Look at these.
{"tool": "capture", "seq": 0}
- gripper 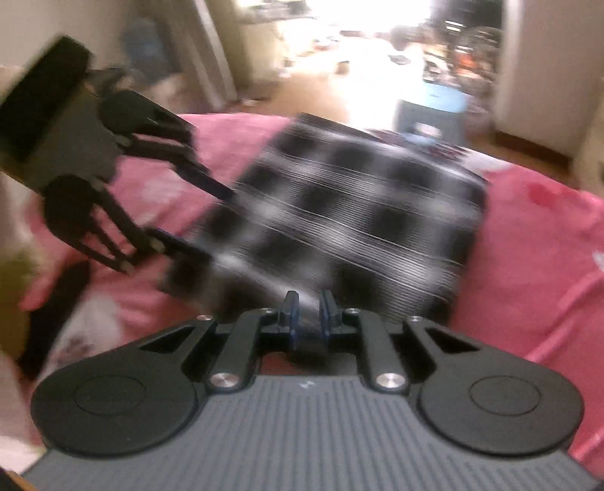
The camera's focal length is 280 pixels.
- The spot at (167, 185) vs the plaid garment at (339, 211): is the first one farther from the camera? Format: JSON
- {"answer": true}
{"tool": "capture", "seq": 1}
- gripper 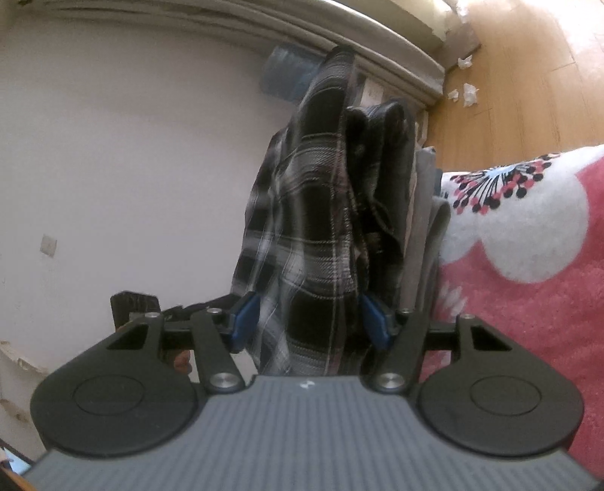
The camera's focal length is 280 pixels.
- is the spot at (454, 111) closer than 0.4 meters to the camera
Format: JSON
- {"answer": false}
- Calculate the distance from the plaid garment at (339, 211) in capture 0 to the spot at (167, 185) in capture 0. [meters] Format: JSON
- {"answer_m": 0.252}
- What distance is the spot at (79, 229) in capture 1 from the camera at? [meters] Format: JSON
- {"answer_m": 0.873}
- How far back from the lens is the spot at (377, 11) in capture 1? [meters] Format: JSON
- {"answer_m": 0.992}
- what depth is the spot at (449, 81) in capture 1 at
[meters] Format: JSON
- {"answer_m": 0.984}
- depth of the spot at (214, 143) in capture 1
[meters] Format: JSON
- {"answer_m": 1.064}
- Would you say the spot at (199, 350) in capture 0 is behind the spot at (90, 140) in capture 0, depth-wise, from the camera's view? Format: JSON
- {"answer": false}
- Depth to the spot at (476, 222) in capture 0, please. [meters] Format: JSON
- {"answer_m": 0.196}
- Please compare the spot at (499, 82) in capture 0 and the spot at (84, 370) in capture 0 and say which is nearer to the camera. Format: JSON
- {"answer": "spot at (84, 370) in capture 0"}
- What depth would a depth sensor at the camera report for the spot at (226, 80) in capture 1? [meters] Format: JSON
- {"answer_m": 1.057}
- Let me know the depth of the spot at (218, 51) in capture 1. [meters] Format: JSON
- {"answer_m": 1.027}
